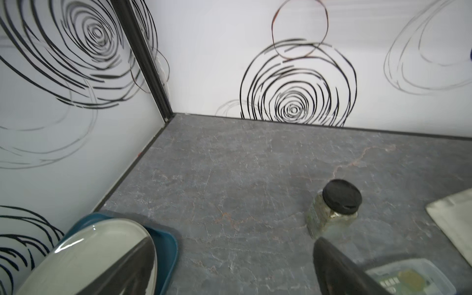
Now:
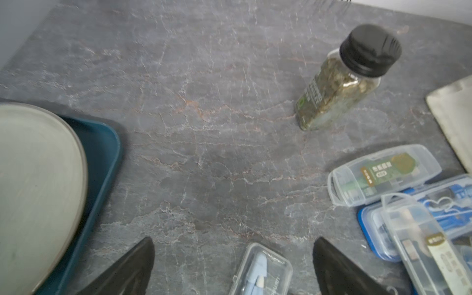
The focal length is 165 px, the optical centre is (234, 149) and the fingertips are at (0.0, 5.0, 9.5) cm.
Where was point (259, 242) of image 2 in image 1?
out of view
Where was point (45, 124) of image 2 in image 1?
[135, 233]
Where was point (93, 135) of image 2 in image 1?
[161, 240]
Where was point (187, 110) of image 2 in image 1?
[223, 220]
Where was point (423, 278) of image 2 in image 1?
out of view
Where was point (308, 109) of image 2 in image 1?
[313, 224]
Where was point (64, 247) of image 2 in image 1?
out of view
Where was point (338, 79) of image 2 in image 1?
[326, 211]
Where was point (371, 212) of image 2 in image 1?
out of view
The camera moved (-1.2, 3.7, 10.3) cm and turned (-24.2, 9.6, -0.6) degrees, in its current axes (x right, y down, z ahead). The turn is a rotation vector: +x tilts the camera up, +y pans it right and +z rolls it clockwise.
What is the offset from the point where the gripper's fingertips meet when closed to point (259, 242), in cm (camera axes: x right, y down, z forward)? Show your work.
Same point in image 1: out of view, so can't triangulate
Depth: about 17.4 cm
Right of the camera: about 2.6 cm
Down from the camera: about 9.2 cm
From the fingertips = (right, down, depth) - fingertips = (2.6, 9.2, 17.4) - (0.0, 5.0, 9.5) = (2.6, 4.2, 7.9) cm
If I closed now, would that point be between the fingertips? no
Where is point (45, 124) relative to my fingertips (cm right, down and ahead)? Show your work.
Same point in image 1: (135, 233)
Lens distortion: small
With the camera's turn undone = (135, 233) rotated by (24.2, -9.6, 0.6) degrees = (107, 161)
Shift in x = 107 - 45 = 62 px
Pixels from centre = 107 - 234 = -127 px
Depth = (focal length * move right - pixels from centre * move ahead) / shift = (165 * (-1.2) - (-127) * 10.3) / 62 = (-198 - (-1308.1)) / 62 = 1110.1 / 62 = 17.9 cm
Right of the camera: about -20.6 cm
Down from the camera: about -2.5 cm
From the fingertips = (right, down, depth) - fingertips = (-20.6, -2.5, 17.9) - (0.0, 5.0, 9.5) = (-20.6, -7.5, 8.4) cm
If I closed now, would that point be between the fingertips? no
